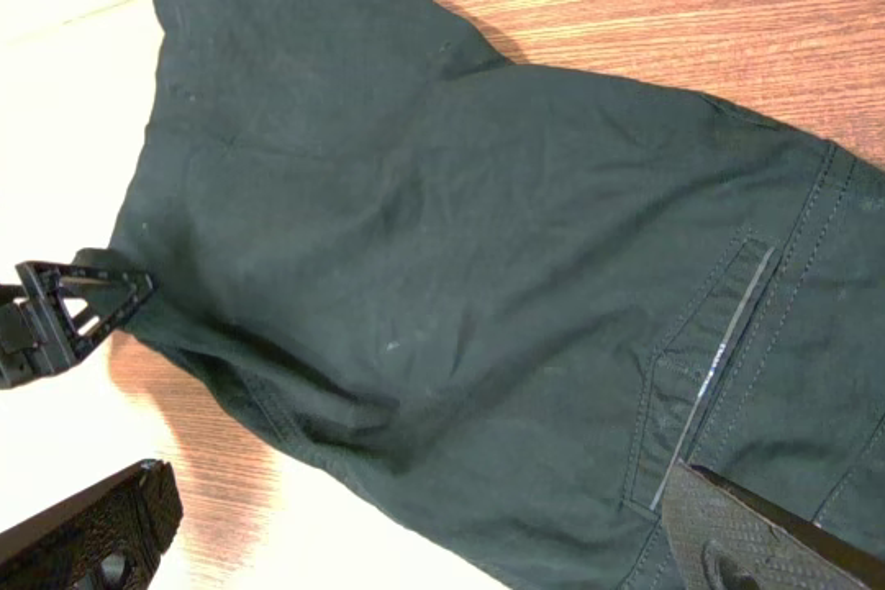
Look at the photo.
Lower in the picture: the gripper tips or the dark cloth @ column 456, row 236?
the gripper tips
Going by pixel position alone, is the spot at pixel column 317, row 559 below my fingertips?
yes
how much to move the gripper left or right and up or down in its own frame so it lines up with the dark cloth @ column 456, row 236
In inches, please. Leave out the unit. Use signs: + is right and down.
(0.7, 0.9)
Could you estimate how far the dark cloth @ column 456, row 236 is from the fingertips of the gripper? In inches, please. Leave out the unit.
8.5
